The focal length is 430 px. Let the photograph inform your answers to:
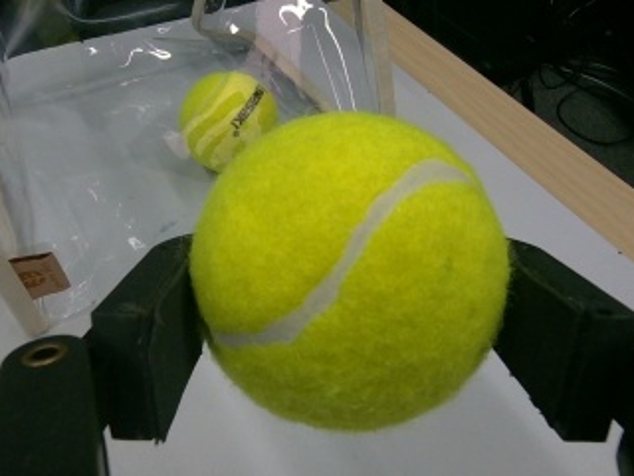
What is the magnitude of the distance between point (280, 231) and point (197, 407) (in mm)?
179

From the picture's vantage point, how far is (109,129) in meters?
0.33

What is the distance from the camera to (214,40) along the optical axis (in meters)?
0.38

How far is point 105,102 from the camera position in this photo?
13.49 inches

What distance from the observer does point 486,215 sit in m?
0.08

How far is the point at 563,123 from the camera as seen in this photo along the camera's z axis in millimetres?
1443

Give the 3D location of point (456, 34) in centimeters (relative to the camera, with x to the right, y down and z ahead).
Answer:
(49.3, -71.8, 152.6)

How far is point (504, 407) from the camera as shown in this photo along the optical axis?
0.23 meters

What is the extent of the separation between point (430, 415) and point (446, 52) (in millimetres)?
396

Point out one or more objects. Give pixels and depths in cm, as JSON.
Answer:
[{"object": "held tennis ball", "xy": [351, 268], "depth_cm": 6.7}]

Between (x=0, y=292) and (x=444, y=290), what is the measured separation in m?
0.20

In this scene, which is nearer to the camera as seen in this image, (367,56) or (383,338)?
(383,338)

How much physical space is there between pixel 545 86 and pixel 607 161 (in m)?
0.38

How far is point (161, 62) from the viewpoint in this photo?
1.229 feet

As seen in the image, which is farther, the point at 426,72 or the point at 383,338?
the point at 426,72

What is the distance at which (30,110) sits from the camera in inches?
12.95

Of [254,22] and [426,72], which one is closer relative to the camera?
[254,22]

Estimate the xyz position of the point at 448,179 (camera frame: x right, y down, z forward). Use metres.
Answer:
(0.022, -0.010, 0.073)
